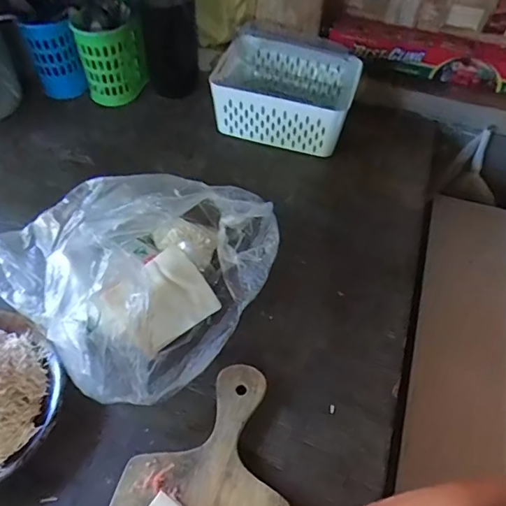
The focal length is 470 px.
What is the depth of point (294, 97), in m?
0.67
